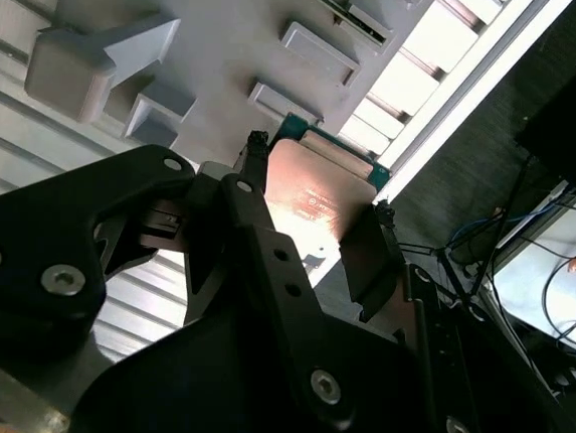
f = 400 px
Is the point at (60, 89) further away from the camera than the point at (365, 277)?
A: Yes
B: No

A

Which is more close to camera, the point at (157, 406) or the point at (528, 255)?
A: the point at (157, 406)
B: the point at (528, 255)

A

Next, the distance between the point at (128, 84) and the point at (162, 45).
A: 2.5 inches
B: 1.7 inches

B

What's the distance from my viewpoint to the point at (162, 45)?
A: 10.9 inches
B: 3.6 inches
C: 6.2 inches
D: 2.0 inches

A

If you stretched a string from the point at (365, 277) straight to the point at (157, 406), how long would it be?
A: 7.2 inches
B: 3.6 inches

B

